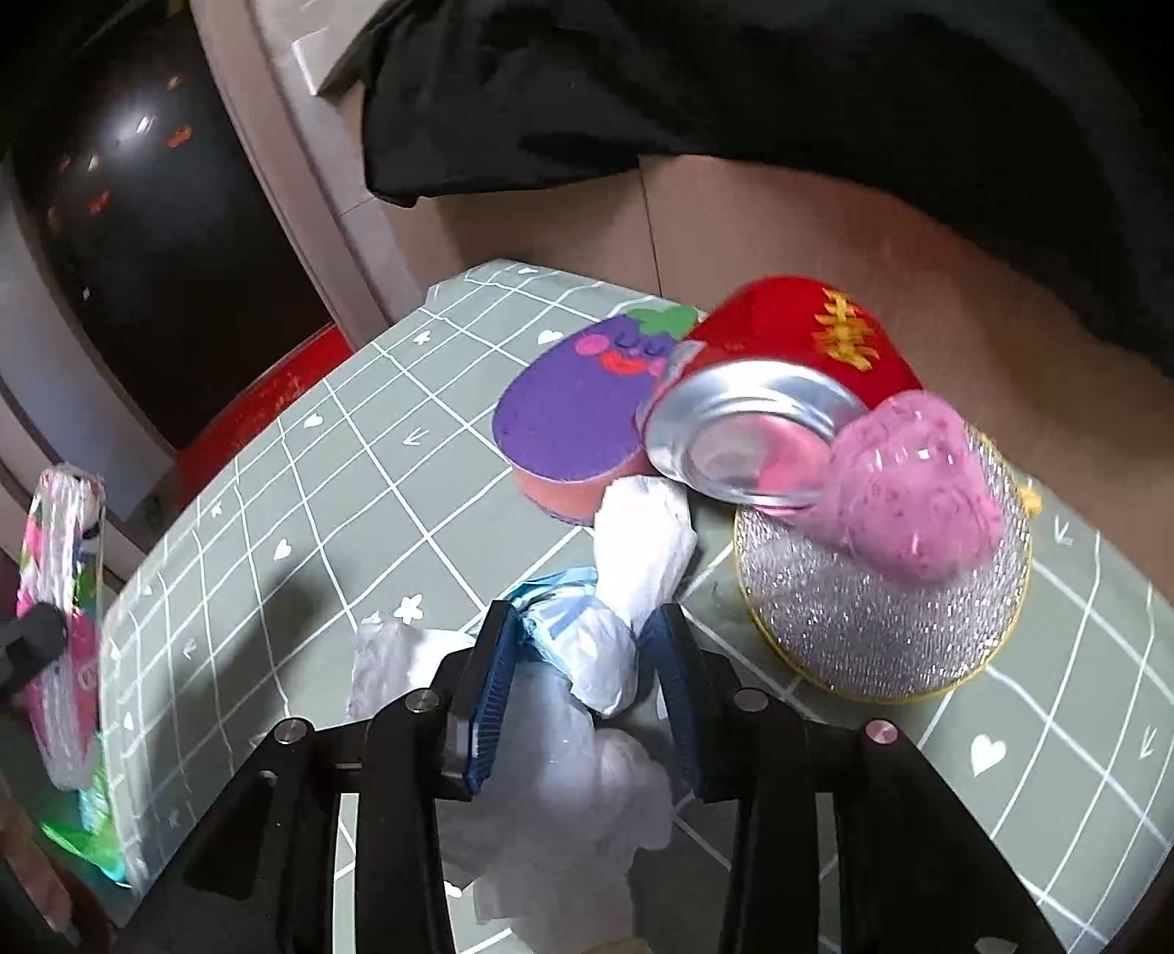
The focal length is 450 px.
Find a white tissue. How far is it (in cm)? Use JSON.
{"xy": [646, 538], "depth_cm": 13.3}
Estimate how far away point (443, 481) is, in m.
0.206
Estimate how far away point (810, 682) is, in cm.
11.8
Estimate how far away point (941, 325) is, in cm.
13.4
